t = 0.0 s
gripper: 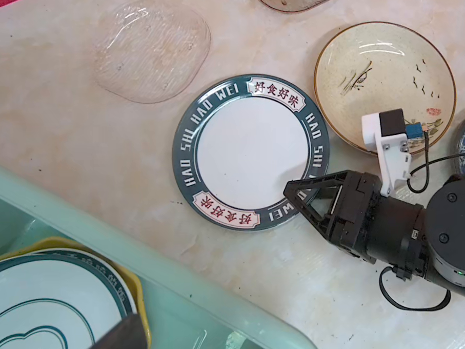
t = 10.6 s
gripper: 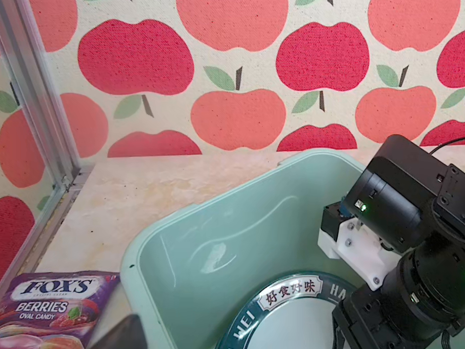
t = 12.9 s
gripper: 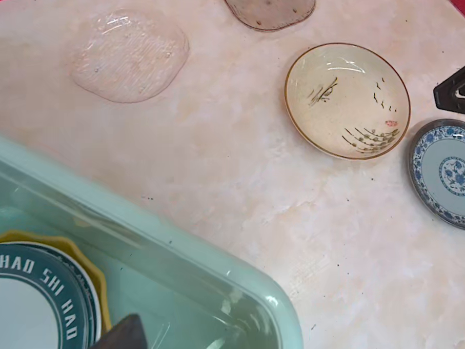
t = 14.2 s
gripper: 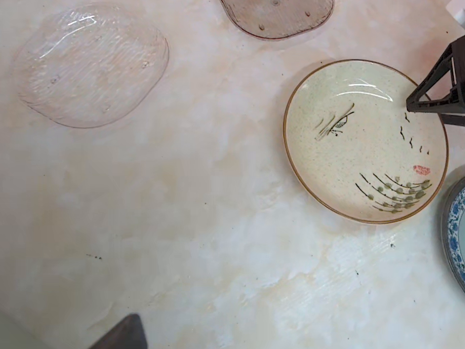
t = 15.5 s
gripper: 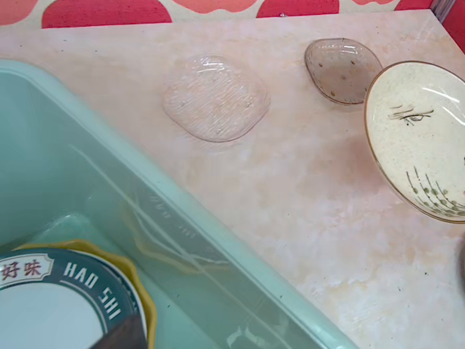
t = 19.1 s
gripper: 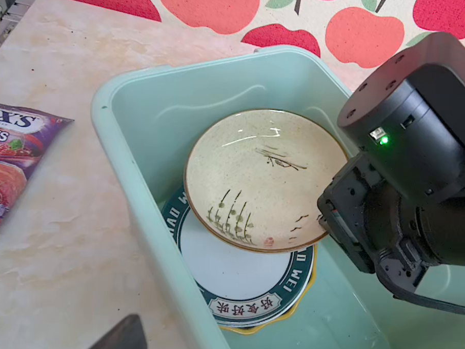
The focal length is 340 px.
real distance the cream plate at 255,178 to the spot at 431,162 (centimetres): 25.4
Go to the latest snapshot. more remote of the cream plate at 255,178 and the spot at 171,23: spot at 171,23
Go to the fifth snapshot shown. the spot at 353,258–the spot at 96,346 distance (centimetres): 38.0
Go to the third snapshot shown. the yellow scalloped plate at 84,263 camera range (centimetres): 39.1
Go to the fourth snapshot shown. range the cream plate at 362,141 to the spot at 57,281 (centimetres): 31.3
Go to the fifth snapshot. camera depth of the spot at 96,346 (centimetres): 9.2
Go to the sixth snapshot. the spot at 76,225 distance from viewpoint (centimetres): 45.1
